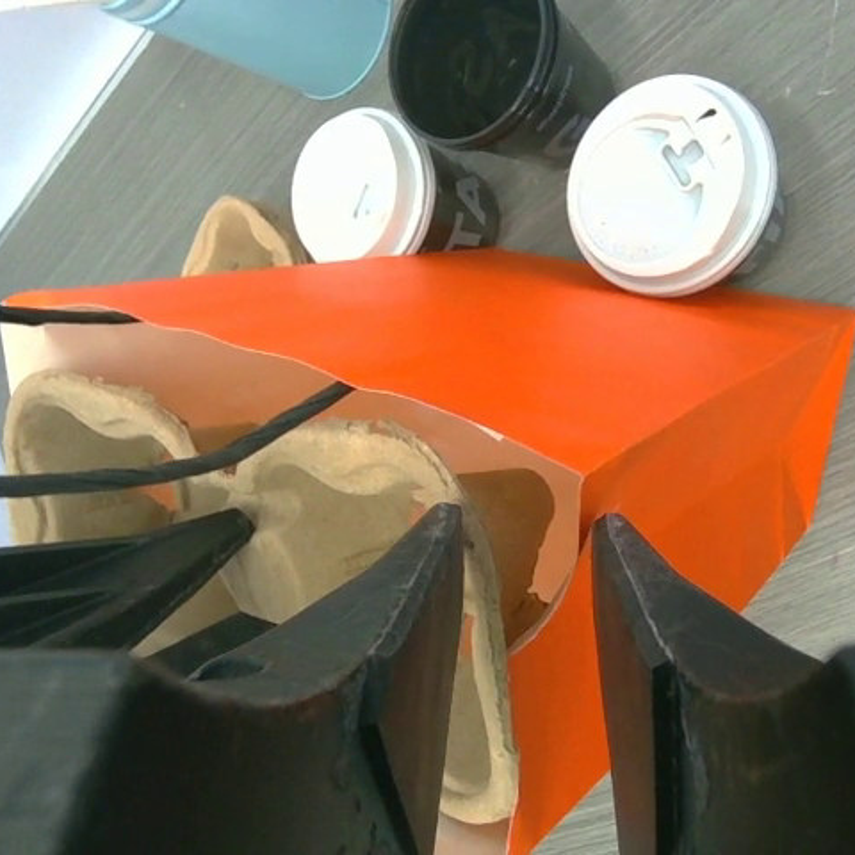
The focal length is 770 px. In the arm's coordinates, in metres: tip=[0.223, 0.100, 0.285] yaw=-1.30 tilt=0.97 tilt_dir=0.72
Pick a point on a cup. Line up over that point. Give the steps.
Cup: pixel (674, 182)
Where the gripper would land: (691, 488)
Error right in the image ~ -0.039 m
Error up in the image ~ 0.115 m
Image right, in the arm's axes = (cos(yaw), sin(yaw)) = (cos(-1.30), sin(-1.30)) = (0.267, -0.964)
Image up, in the arm's axes = (-sin(yaw), cos(yaw)) = (0.964, 0.267)
Move = error right * image right + error up * image up = -0.039 * (0.267, -0.964) + 0.115 * (0.964, 0.267) = (0.100, 0.068) m
New position = tip + move = (0.223, 0.100) + (0.100, 0.068) = (0.323, 0.168) m
Length of the move = sqrt(0.100**2 + 0.068**2) = 0.121 m
Lined up to begin with (within 0.02 m)? 0.121 >= 0.02, so no
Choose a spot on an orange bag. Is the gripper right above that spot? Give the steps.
Orange bag: pixel (658, 399)
Where the gripper would land: (691, 488)
Error right in the image ~ 0.000 m
Error up in the image ~ 0.026 m
Image right, in the arm's axes = (cos(yaw), sin(yaw)) = (cos(-1.30), sin(-1.30)) = (0.267, -0.964)
Image up, in the arm's axes = (-sin(yaw), cos(yaw)) = (0.964, 0.267)
Move = error right * image right + error up * image up = 0.000 * (0.267, -0.964) + 0.026 * (0.964, 0.267) = (0.025, 0.007) m
New position = tip + move = (0.223, 0.100) + (0.025, 0.007) = (0.248, 0.107) m
Length of the move = sqrt(0.025**2 + 0.007**2) = 0.026 m
Lined up (within 0.02 m)? 0.026 >= 0.02, so no
